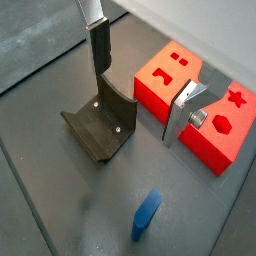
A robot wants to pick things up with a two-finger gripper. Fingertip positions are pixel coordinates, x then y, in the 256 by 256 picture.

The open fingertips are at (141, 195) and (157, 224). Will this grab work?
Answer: Yes

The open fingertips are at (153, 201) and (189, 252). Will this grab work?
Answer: No

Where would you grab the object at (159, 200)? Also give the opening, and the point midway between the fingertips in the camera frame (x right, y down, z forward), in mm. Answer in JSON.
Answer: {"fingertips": [[134, 201], [155, 229]], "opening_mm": 38, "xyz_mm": [27, 88, 209]}

